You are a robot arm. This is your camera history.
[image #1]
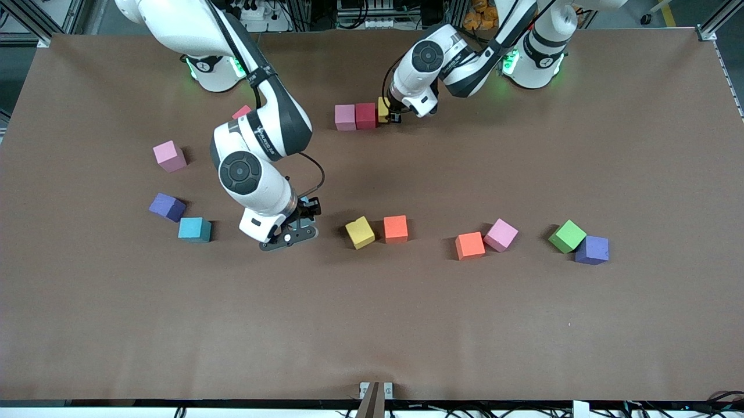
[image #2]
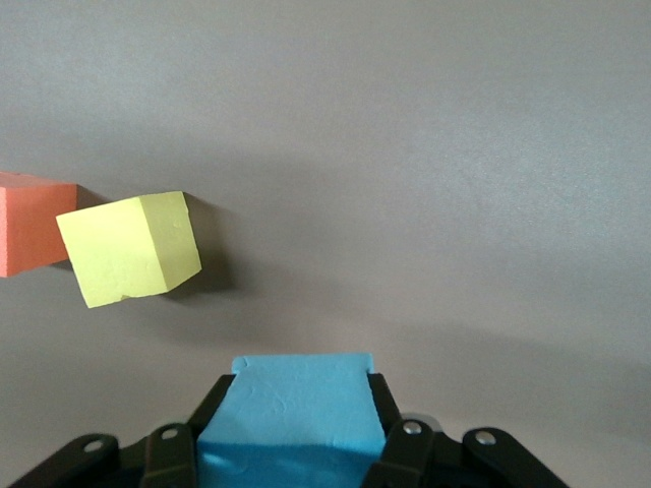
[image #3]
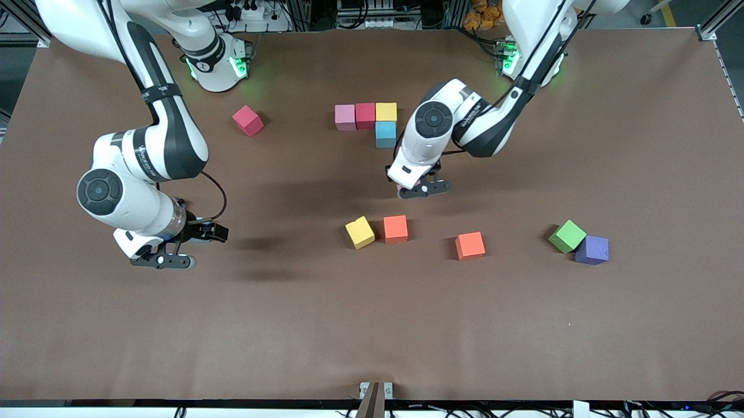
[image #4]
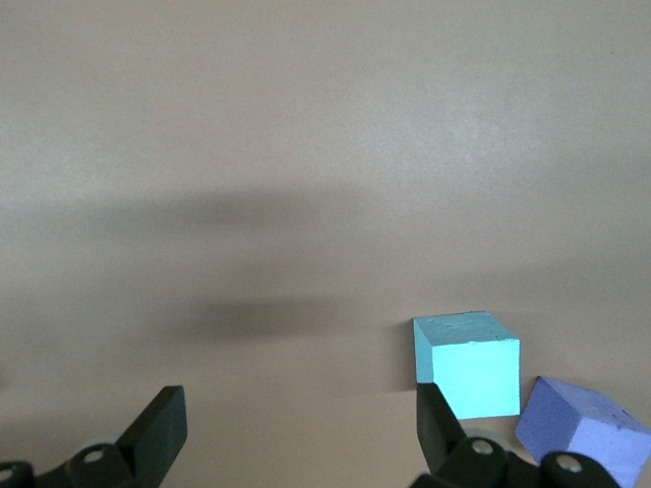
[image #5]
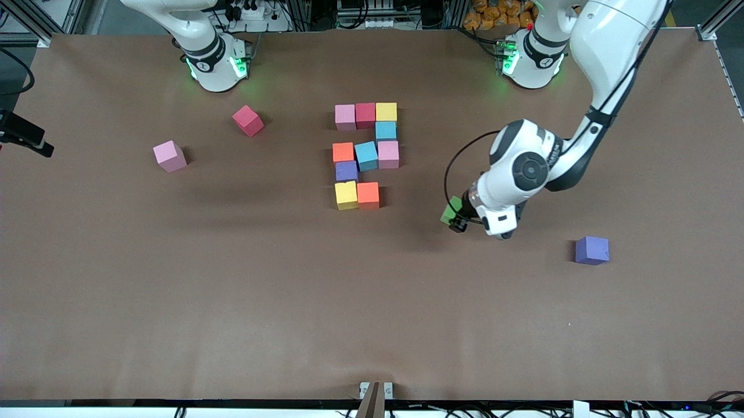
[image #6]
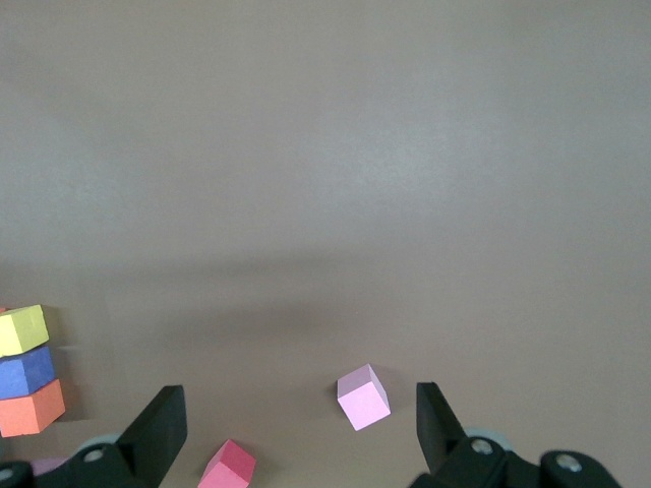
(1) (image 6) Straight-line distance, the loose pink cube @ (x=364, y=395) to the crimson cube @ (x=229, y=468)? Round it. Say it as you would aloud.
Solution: Twenty-four centimetres
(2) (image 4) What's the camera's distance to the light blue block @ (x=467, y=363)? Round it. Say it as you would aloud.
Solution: Twenty-eight centimetres
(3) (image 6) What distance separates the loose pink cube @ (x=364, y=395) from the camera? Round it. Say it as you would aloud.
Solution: Fifty-eight centimetres
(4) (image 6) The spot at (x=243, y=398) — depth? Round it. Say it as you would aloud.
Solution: Sixty-five centimetres
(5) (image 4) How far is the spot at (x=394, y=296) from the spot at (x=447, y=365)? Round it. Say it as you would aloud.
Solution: Seven centimetres
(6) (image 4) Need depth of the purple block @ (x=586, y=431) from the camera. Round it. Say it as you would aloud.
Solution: Twenty-nine centimetres
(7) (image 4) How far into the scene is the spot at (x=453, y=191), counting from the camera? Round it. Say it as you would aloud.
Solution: Thirty-one centimetres
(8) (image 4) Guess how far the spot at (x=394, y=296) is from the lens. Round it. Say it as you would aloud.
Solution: Thirty-two centimetres
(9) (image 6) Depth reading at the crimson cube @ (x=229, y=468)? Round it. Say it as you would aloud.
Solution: Sixty-one centimetres
